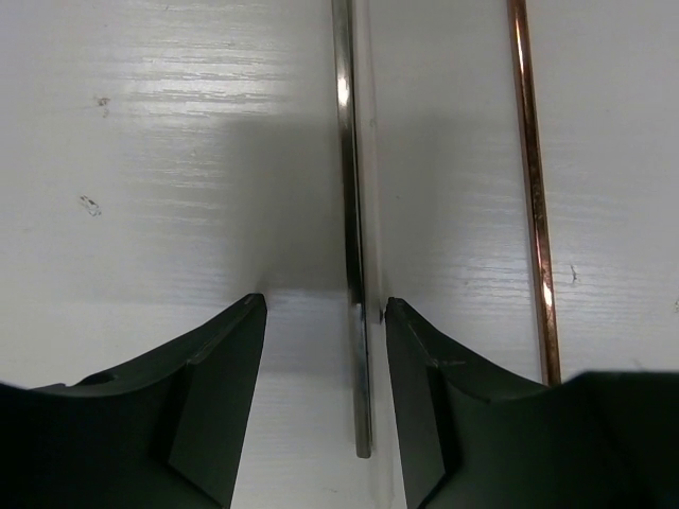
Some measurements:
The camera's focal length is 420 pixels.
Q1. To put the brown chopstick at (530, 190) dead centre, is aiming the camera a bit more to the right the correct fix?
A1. Yes

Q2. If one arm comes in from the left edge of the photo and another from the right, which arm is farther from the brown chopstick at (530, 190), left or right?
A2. Left

